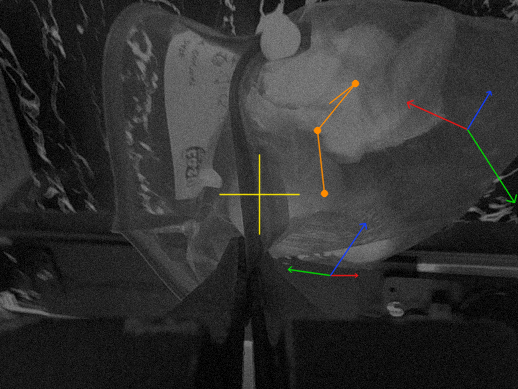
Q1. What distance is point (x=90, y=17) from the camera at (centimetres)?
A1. 37.4 centimeters.

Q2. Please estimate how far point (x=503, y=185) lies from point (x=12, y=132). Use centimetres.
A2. 48.7 centimeters.

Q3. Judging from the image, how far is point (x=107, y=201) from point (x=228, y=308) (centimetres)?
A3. 41.2 centimeters.

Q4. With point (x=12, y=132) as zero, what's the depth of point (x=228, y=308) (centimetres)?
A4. -35.2 centimeters.

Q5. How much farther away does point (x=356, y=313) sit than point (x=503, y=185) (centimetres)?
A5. 8.6 centimeters.

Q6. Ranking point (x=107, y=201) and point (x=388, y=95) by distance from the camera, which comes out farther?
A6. Point (x=107, y=201).

